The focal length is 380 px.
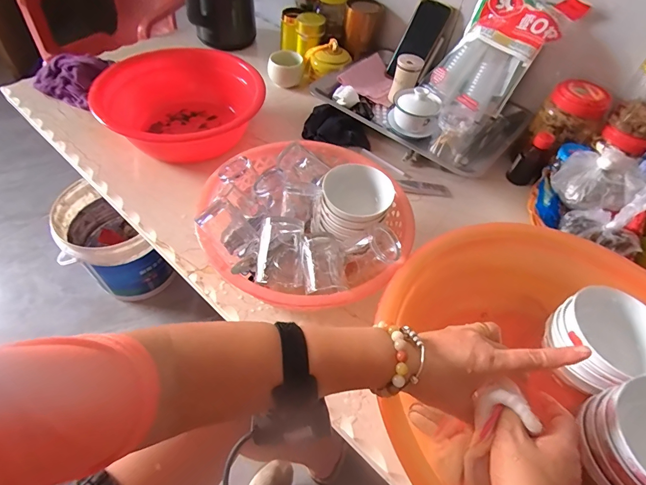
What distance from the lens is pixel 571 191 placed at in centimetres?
57.2

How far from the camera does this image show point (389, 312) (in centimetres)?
41.6

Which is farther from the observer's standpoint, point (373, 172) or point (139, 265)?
point (139, 265)

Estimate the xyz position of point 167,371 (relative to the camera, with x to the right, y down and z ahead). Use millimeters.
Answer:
(-108, 89, 253)

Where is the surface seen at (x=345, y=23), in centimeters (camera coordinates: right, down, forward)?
(4.9, -49.6, 85.8)

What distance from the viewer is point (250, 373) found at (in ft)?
0.922

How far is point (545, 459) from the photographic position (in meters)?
0.304

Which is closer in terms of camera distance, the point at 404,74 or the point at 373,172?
the point at 373,172

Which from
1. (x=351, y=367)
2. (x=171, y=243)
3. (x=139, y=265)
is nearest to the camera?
(x=351, y=367)

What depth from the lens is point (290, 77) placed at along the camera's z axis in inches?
33.46

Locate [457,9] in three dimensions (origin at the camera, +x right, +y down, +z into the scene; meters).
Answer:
(0.267, -0.465, 0.771)

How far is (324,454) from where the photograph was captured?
0.762m

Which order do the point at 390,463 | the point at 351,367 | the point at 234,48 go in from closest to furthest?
the point at 351,367 < the point at 390,463 < the point at 234,48

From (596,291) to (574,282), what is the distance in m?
0.046

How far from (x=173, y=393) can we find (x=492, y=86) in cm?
74.2

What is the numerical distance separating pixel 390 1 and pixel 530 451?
941 millimetres

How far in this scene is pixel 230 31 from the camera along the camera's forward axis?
92.2 centimetres

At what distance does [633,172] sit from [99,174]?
82.5 cm

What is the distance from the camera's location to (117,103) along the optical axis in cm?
66.2

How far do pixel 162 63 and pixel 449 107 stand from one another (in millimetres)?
554

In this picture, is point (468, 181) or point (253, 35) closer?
point (468, 181)

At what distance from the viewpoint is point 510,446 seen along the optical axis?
12.25 inches

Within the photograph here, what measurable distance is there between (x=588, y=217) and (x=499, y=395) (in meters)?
0.347
